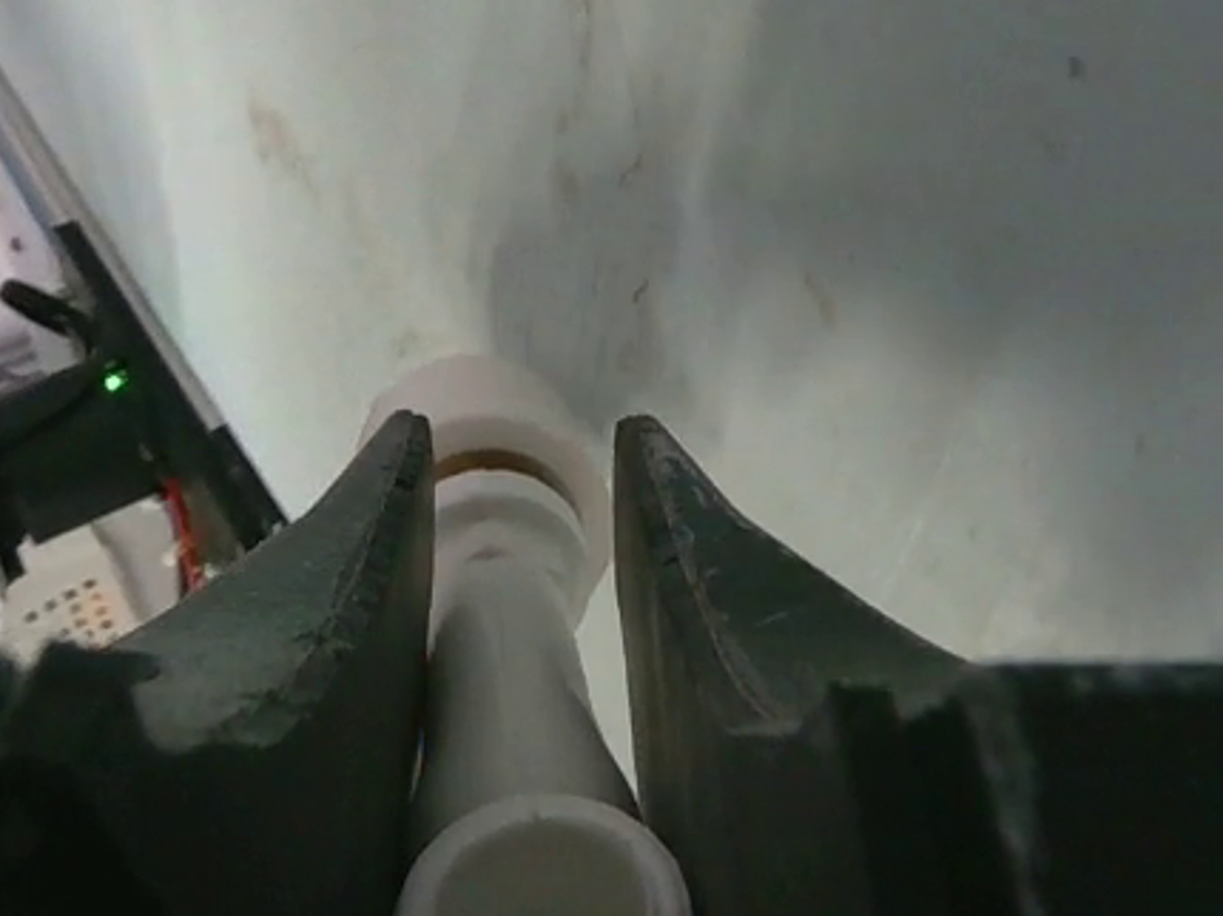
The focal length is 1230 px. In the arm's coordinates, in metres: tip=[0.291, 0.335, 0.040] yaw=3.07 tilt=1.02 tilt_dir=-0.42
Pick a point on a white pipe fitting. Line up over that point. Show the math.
White pipe fitting: pixel (541, 886)
Spot straight below the gripper: (727, 350)
Error right in the image ≈ 0.060 m, ignoring height (the point only appears left of the landing spot because of the viewpoint)
Error up in the image ≈ 0.022 m, ignoring height (the point only appears below the landing spot because of the viewpoint)
Image right, in the arm's axes = (cos(yaw), sin(yaw)) = (cos(3.07), sin(3.07)) = (-0.997, 0.072)
Image up, in the arm's axes = (-sin(yaw), cos(yaw)) = (-0.072, -0.997)
Move = error right × image right + error up × image up = 0.060 × (-0.997, 0.072) + 0.022 × (-0.072, -0.997) = (-0.061, -0.018) m
Goal = tip + move = (0.291, 0.335) + (-0.061, -0.018) = (0.230, 0.317) m
Distance to move = √((-0.061)² + (-0.018)²) = 0.064 m
Lined up before the move (within 0.02 m)? 0.064 ≥ 0.02, so no
